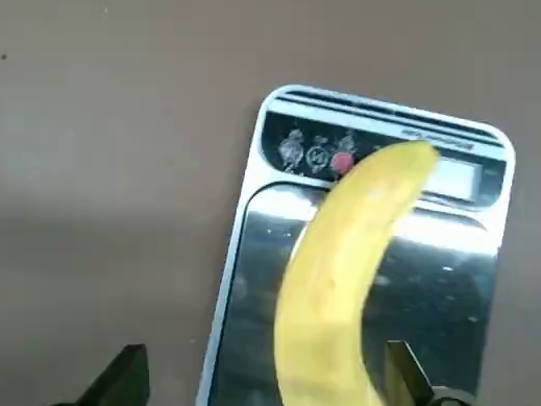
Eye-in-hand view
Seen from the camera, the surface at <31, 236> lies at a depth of 25.2 cm.
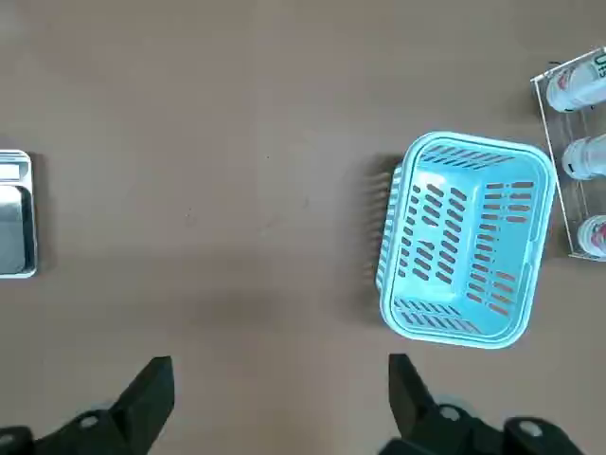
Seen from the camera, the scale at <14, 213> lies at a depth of 58.0 cm.
